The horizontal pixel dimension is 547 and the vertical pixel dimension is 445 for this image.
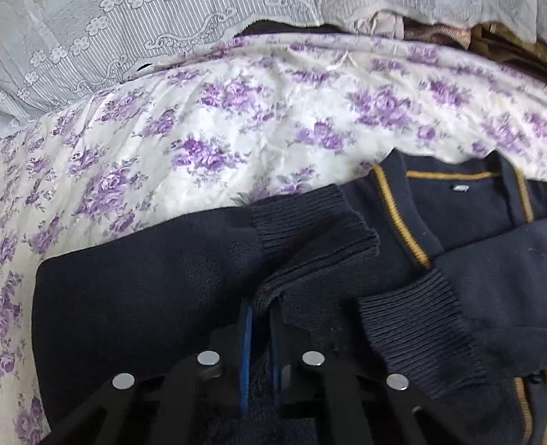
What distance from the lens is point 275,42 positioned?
1.052 feet

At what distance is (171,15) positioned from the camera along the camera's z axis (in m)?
0.346

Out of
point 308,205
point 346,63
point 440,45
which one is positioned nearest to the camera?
point 308,205

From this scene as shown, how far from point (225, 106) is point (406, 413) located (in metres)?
0.275

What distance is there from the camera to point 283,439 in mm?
89

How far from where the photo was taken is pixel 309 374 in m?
0.070

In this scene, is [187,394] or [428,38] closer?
[187,394]

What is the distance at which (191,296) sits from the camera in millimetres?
128

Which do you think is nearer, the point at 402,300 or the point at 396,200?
the point at 402,300

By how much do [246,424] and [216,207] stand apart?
132 mm

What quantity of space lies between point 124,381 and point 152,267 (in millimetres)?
83

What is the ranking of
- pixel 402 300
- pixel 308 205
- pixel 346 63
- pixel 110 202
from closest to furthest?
1. pixel 402 300
2. pixel 308 205
3. pixel 110 202
4. pixel 346 63

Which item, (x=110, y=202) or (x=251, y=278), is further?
(x=110, y=202)

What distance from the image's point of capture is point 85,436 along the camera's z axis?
0.125ft

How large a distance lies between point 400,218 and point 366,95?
0.161m

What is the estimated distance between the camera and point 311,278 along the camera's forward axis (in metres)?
0.133

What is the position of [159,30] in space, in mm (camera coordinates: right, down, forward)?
(-196, -351, 364)

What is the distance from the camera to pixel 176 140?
0.729ft

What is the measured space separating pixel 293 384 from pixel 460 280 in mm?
119

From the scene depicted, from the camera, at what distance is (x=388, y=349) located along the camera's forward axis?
111 mm

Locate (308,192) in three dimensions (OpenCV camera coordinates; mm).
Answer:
(23, -20, 175)

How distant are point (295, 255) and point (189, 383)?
9.3cm

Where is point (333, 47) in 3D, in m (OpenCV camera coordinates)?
(0.081, -0.232, 0.299)
